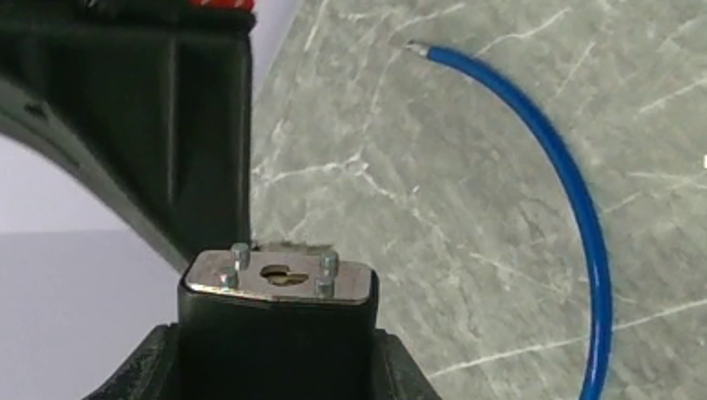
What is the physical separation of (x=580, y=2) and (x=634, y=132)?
100 millimetres

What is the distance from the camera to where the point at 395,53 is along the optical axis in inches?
27.85

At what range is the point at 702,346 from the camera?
18.89 inches

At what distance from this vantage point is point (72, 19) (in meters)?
0.222

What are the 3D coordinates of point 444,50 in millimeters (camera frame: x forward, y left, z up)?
(650, -73, 120)

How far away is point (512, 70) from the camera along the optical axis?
60.1 cm

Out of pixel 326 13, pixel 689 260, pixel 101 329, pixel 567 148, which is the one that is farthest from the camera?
pixel 101 329

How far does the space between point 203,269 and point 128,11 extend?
0.121m

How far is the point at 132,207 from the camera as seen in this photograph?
23.4 centimetres

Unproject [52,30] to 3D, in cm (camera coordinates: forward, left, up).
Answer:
(21.8, 8.4, 4.7)

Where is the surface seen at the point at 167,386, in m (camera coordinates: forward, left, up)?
(0.112, 0.027, -0.027)

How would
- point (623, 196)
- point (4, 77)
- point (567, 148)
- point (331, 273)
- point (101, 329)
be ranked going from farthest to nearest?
point (101, 329) > point (567, 148) > point (623, 196) > point (4, 77) > point (331, 273)

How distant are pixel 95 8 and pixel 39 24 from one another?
0.053 feet

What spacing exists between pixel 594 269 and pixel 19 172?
663mm

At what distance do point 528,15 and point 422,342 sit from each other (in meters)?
0.282

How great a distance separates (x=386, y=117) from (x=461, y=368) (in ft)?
0.762

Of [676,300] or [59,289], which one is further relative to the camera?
[59,289]

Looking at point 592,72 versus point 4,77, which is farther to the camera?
point 592,72

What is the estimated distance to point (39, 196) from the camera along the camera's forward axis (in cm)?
94.2

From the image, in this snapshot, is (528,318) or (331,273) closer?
(331,273)

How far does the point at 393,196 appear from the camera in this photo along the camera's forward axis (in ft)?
2.336

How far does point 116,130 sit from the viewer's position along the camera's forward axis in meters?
0.232

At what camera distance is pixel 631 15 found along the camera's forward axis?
521 mm
